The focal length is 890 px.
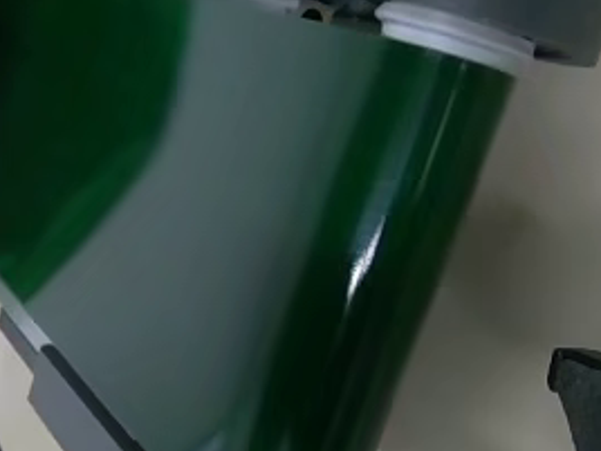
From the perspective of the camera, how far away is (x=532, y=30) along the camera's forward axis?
0.356ft

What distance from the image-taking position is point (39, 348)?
0.603 ft

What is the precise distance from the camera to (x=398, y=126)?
11.3cm

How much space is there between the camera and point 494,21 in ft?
0.35

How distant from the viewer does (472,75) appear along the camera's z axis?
11.1 cm
